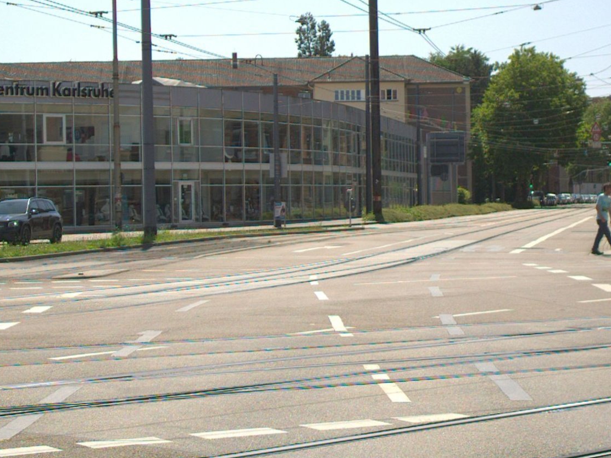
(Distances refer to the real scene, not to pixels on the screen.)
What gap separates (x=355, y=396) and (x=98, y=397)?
179 centimetres

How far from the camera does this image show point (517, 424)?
11.6 meters

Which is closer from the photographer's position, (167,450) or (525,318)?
(167,450)

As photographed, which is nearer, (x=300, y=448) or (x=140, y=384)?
(x=300, y=448)

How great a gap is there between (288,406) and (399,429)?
1353 mm

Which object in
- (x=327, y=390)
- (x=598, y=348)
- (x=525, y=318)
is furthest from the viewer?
(x=525, y=318)

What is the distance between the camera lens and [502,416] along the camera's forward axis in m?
11.9

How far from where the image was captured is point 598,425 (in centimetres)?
1130

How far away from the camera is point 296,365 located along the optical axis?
15.7 meters

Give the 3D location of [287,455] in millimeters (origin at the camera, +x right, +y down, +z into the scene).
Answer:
(-101, 1219, 10230)

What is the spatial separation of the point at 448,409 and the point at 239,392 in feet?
6.32

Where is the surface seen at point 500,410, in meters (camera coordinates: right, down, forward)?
(1.25, 1.16, 12.17)

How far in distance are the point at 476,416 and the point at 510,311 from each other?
10.4 metres

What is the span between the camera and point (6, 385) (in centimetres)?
1416

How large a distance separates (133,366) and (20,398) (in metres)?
2.56

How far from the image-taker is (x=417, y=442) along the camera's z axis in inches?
421

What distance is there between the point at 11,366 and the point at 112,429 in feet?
15.5

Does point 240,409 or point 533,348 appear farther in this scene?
point 533,348

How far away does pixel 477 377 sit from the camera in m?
14.5

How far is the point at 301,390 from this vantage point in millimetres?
13641

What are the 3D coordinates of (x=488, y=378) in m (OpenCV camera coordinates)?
(1.40, 1.13, 14.45)

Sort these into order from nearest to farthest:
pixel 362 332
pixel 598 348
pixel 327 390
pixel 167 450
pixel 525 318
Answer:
pixel 167 450, pixel 327 390, pixel 598 348, pixel 362 332, pixel 525 318

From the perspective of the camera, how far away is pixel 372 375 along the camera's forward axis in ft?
46.8
